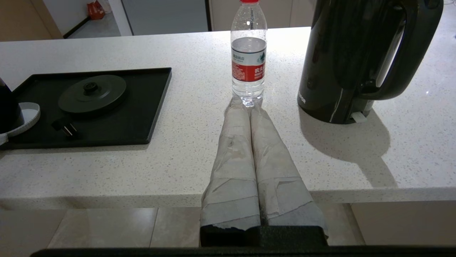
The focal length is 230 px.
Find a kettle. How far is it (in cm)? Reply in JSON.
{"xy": [372, 34], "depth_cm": 29.3}
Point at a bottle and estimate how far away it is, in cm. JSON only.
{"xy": [249, 27], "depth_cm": 35.5}
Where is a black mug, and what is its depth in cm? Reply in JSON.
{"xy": [10, 109], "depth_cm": 40.2}
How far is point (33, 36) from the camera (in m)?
2.354
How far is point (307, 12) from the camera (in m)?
1.614
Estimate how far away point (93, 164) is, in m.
0.372
